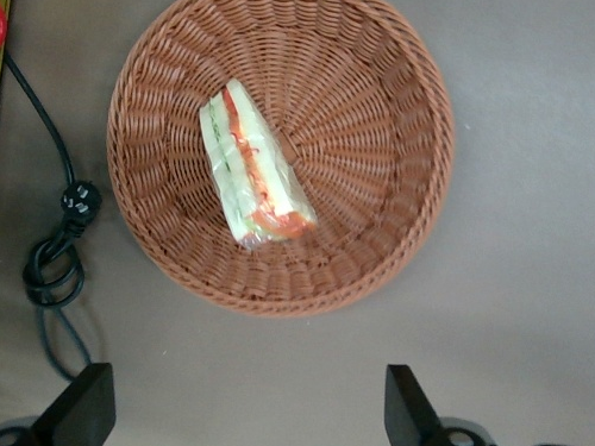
Query: How far is point (354, 257) from point (357, 281) (cm)? No need to be exact. Leave out the unit.
Result: 3
Query: Give me the range from the camera to point (186, 96). Answer in cm. No need to be exact. Leave out the unit.
Result: 42
Query: what depth is point (232, 41) at
Answer in cm. No need to be exact. Leave out the unit.
Result: 41
Query: At what distance from the camera does point (93, 52) appear (cm)? No need to be exact. Leave out the unit.
Result: 43
Query: Work out how far point (354, 257) is from the camera's viewpoint. Answer in cm. No need to be exact. Leave out the unit.
Result: 43
